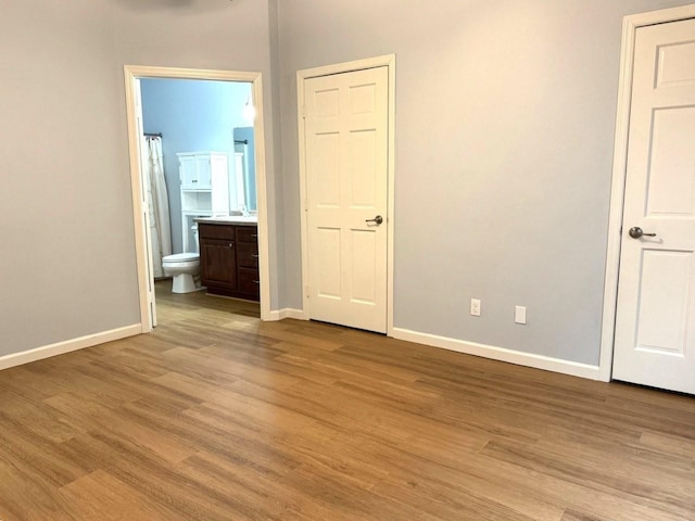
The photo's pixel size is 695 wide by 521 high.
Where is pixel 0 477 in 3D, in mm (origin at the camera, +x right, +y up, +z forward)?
(-1480, -924, 2146)

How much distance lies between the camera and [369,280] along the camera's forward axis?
413 centimetres

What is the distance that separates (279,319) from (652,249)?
2983 millimetres

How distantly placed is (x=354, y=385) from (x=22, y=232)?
2486 mm

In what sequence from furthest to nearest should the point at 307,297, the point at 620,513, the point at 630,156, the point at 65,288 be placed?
the point at 307,297, the point at 65,288, the point at 630,156, the point at 620,513

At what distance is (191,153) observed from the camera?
6223mm

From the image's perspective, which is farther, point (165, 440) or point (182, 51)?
point (182, 51)

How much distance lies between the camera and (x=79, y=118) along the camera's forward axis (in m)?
3.67

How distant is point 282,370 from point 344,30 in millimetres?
2635

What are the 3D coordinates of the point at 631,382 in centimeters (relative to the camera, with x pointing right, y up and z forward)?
(173, -74, 307)

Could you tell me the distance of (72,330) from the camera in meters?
3.76

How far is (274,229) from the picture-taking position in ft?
14.8

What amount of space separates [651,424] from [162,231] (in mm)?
5705

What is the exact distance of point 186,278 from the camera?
5.81 metres

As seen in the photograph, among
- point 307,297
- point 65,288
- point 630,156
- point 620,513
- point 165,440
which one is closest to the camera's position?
point 620,513

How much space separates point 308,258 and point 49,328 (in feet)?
6.78

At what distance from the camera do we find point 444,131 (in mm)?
3564

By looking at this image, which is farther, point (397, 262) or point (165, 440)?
point (397, 262)

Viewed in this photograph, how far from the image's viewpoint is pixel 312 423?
2.61 m

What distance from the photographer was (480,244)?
11.5 ft

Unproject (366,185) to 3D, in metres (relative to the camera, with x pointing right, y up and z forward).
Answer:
(0.15, 0.61, 4.04)

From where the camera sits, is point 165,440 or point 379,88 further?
point 379,88

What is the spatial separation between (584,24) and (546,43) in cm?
22
